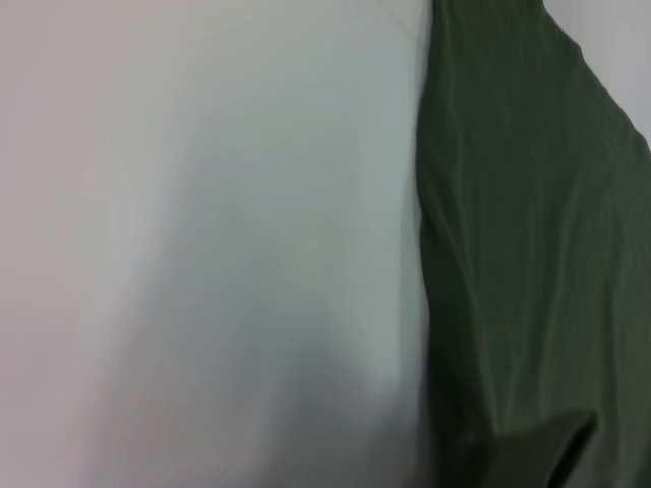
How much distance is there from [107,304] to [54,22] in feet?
0.31

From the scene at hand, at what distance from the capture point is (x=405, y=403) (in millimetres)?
287

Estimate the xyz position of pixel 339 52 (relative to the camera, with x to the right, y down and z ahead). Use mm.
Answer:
(10, -99, 316)

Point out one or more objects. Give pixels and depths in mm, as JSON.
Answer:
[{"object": "sleeve", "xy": [529, 244], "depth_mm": 410}]

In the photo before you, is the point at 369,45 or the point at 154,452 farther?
the point at 369,45

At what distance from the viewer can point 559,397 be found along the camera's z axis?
1.282ft

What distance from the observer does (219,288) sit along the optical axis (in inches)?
8.94

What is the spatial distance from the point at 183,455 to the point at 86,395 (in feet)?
0.13

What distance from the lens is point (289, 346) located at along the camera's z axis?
0.24 metres

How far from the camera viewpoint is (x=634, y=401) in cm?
46.9

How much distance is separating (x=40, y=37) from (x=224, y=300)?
10.6 cm

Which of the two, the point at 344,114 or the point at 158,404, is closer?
the point at 158,404

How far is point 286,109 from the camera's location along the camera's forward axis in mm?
276

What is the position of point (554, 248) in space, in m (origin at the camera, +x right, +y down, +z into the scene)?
(0.164, 0.000, 0.434)

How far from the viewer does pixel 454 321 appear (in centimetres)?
32.3

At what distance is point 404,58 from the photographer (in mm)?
359

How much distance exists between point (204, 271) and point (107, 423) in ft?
0.20

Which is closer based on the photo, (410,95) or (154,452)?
(154,452)
